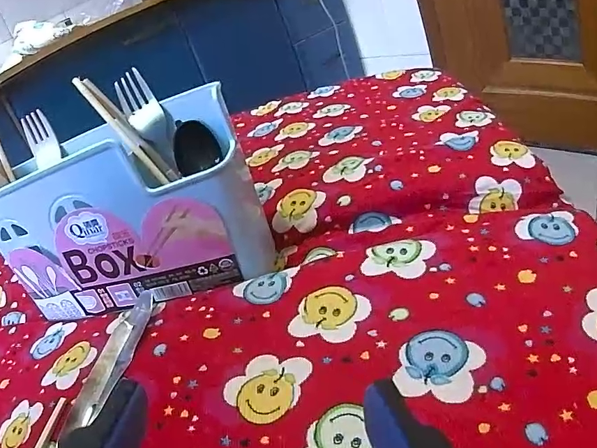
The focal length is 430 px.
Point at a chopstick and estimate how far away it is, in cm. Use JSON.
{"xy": [91, 93], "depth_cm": 24.7}
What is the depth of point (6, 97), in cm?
67.0
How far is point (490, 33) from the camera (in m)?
1.064
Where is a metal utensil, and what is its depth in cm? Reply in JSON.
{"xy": [37, 131], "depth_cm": 27.3}
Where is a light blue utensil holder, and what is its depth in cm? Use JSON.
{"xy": [87, 232], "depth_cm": 24.4}
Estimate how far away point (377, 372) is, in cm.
16.8
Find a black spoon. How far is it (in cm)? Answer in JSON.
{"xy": [196, 146], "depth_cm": 25.8}
